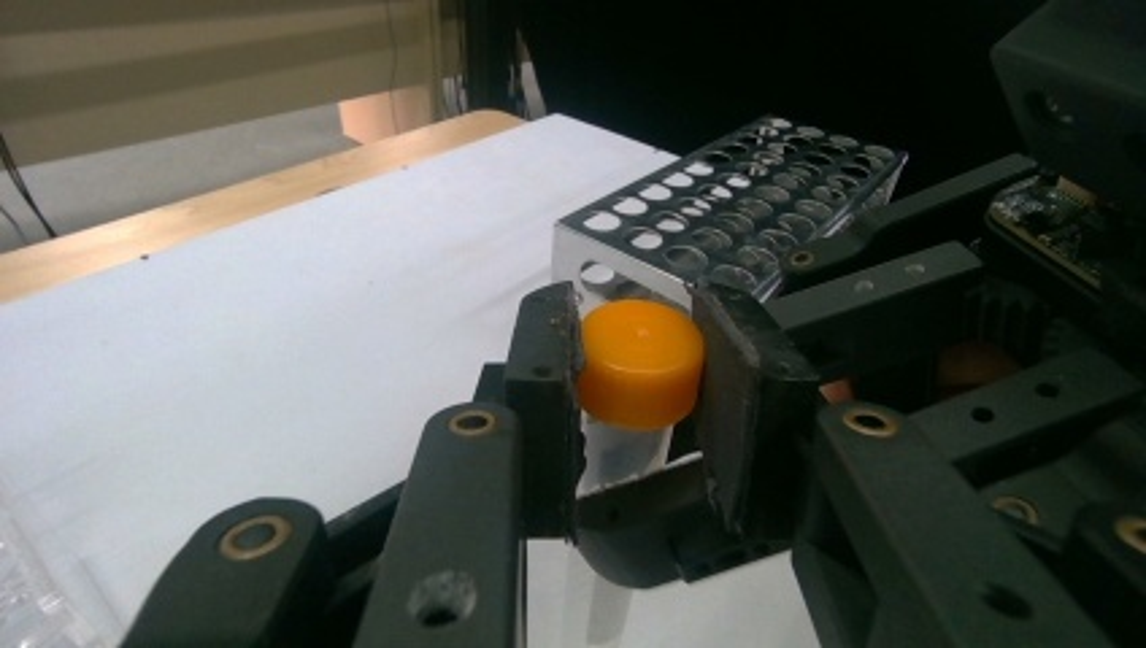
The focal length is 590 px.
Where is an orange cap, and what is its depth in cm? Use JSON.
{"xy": [639, 382], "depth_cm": 10.0}
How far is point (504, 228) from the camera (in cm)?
42.0
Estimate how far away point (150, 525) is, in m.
0.224
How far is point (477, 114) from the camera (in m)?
0.651
